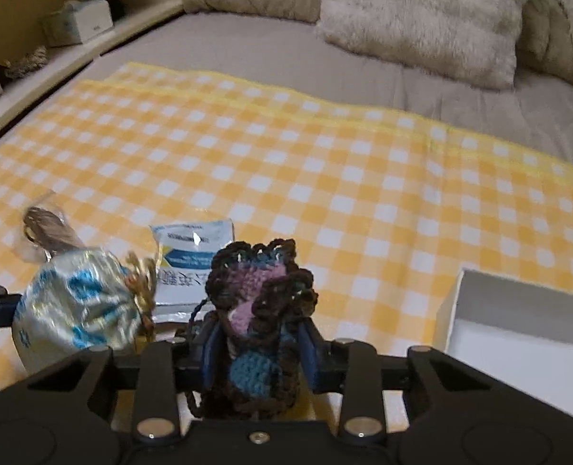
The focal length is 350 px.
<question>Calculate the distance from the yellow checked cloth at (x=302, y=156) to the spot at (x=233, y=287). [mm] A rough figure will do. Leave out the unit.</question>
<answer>238</answer>
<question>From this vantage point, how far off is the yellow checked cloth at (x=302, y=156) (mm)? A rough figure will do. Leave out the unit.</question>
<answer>348</answer>
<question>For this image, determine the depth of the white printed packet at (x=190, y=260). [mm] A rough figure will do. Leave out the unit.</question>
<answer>255</answer>
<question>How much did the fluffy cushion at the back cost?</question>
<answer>I can't tell its price from the photo.</answer>
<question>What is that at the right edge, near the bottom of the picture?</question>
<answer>It's a white, open box-like container, only partly in view.</answer>
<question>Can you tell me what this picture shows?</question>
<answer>A black gripper is in front of a dark knotted item with pink and blue parts, with packets and a white container nearby on a yellow and white checked cloth, and fluffy cushions behind.</answer>
